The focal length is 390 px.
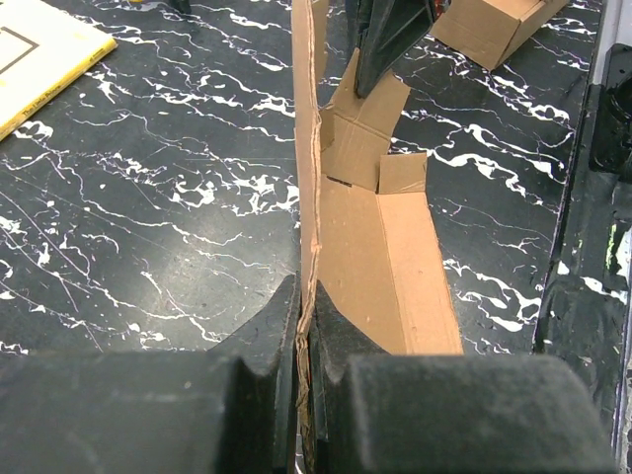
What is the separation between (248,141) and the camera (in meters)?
0.40

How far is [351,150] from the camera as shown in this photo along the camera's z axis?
1.125 ft

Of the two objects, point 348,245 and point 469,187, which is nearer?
point 348,245

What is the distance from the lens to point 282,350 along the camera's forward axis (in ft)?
0.26

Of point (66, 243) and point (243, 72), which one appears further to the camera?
point (243, 72)

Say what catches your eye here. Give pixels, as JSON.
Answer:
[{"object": "thin cardboard wall", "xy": [308, 148]}]

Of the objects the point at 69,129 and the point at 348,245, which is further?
the point at 69,129

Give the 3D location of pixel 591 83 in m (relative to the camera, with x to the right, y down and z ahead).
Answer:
(0.332, -0.184, 0.450)

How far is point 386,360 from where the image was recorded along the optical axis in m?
0.03

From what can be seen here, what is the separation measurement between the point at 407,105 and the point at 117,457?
1.464ft

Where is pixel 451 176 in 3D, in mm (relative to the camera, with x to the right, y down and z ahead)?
(143, -64, 387)

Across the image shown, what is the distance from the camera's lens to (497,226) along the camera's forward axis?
14.35 inches

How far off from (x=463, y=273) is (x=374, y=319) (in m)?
0.10

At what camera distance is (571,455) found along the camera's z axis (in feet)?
0.09

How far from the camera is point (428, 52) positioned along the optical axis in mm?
461

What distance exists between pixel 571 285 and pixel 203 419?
398mm

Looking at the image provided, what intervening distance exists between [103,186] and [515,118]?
43.7cm

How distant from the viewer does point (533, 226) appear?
36.6cm
